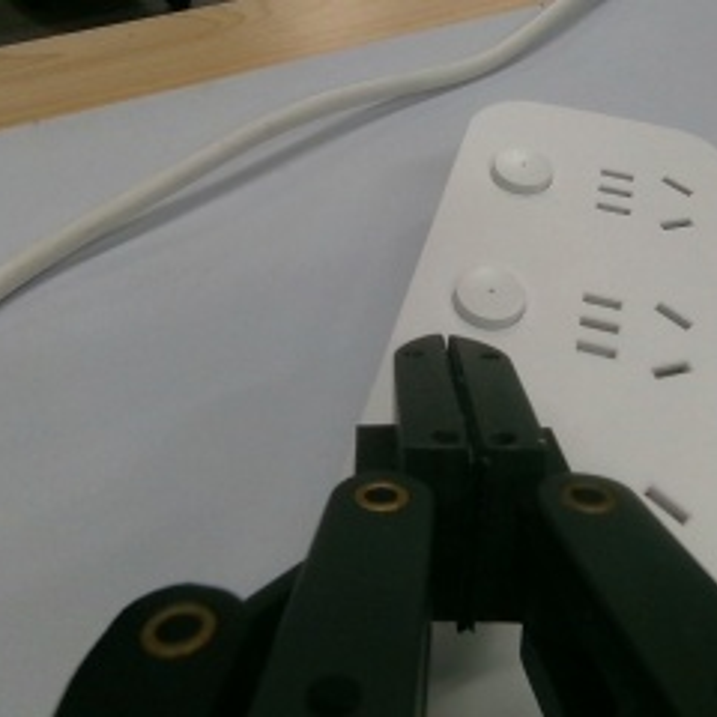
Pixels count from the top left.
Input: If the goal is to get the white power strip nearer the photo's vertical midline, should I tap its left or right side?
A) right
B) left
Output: A
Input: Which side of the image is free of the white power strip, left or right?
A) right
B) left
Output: B
